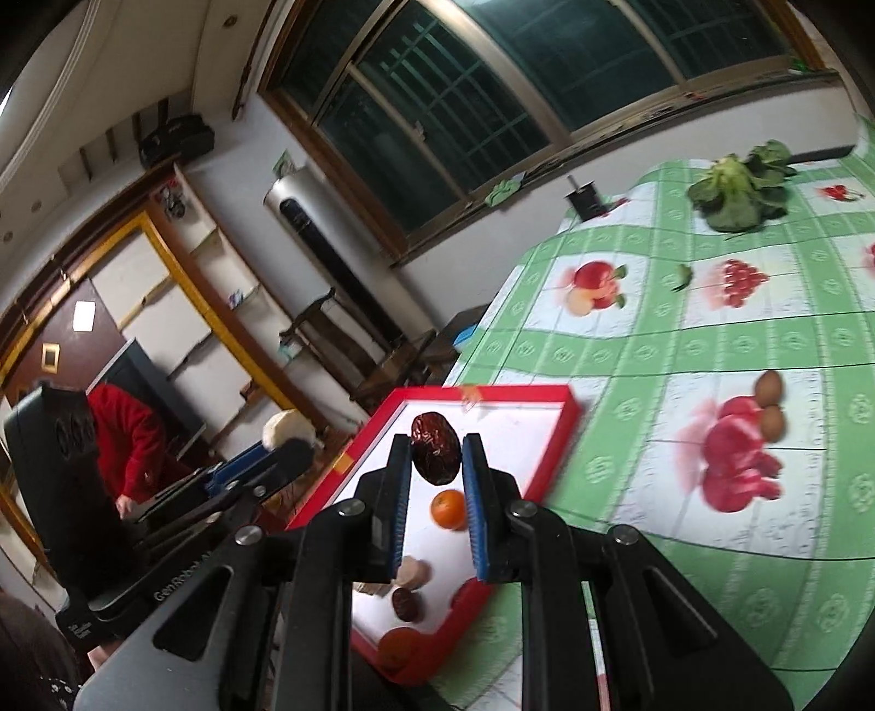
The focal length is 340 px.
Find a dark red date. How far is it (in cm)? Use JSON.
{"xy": [436, 445], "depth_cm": 12.5}
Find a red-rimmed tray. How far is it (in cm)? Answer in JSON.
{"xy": [526, 425], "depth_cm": 29.3}
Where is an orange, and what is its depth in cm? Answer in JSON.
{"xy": [448, 507], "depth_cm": 23.5}
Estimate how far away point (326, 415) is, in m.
2.081
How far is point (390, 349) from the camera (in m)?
1.999
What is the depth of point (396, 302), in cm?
197.6
